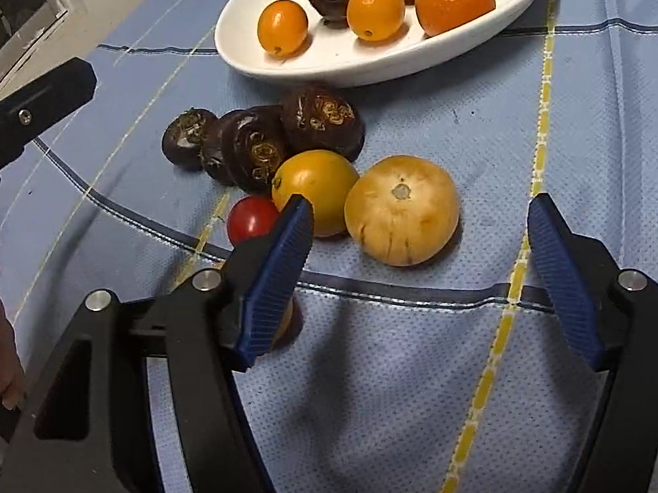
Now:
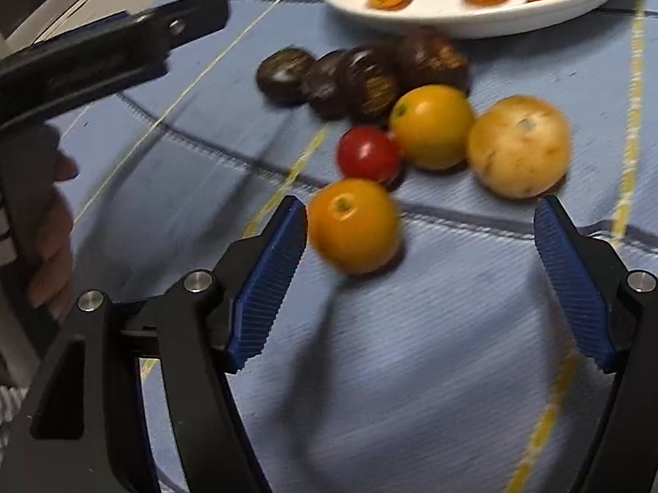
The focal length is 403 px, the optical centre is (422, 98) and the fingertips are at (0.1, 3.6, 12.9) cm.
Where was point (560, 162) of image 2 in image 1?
[439, 229]
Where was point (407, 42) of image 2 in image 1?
[291, 101]
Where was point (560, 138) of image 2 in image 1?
[438, 204]
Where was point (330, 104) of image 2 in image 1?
[224, 172]
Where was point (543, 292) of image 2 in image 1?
[437, 362]
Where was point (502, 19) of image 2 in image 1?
[391, 63]
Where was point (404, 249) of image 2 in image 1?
[301, 319]
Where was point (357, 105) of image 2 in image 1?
[247, 172]
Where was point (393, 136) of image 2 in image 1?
[277, 206]
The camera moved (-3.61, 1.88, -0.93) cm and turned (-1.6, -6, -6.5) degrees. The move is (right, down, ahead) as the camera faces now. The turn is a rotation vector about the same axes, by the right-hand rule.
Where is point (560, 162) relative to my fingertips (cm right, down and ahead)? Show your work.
In image 1: (439, 229)
Lens distortion: small
Without the rotation = (439, 229) rotated by (1.6, 6, 6.5) degrees = (467, 221)
Parallax in x = 467 - 560 = -93 px
Pixels from centre = 467 - 422 = 45 px
Depth = (focal length * move right - pixels from centre * move ahead) / parallax = (403 * (-3.61) - 45 * (-0.93)) / (-93) = (-1454.83 - (-41.85)) / (-93) = -1412.98 / (-93) = 15.2 cm
Right of the camera ~ 5.5 cm
Down from the camera ~ 2.6 cm
From the fingertips = (right, down, depth) - fingertips = (5.5, 2.6, 15.2) - (0.1, 3.6, 12.9) = (5.4, -1.0, 2.3) cm
If I closed now, would that point be between the fingertips? no
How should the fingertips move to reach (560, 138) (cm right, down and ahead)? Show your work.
In image 1: (438, 204)
Lens distortion: small
Without the rotation = (438, 204) rotated by (1.6, 6, 6.5) degrees = (469, 196)
Parallax in x = 469 - 560 = -91 px
Pixels from centre = 469 - 422 = 47 px
Depth = (focal length * move right - pixels from centre * move ahead) / parallax = (403 * (-3.61) - 47 * (-0.93)) / (-91) = (-1454.83 - (-43.71)) / (-91) = -1411.12 / (-91) = 15.5 cm
Right of the camera ~ 5.6 cm
Down from the camera ~ 1.6 cm
From the fingertips = (right, down, depth) - fingertips = (5.6, 1.6, 15.5) - (0.1, 3.6, 12.9) = (5.5, -2.0, 2.6) cm
If I closed now, would that point be between the fingertips? no
